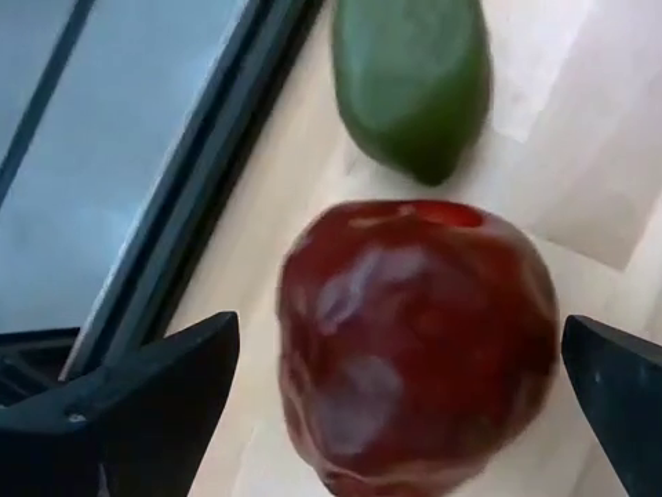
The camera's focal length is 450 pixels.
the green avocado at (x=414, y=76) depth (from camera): 12.4 cm
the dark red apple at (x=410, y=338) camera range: 8.6 cm
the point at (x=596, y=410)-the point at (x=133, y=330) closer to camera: The point at (x=596, y=410)
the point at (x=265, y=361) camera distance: 17.7 cm
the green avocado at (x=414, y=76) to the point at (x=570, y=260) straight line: 8.2 cm
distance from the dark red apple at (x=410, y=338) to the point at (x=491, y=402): 2.3 cm
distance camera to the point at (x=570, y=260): 14.7 cm
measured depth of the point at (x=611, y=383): 8.4 cm
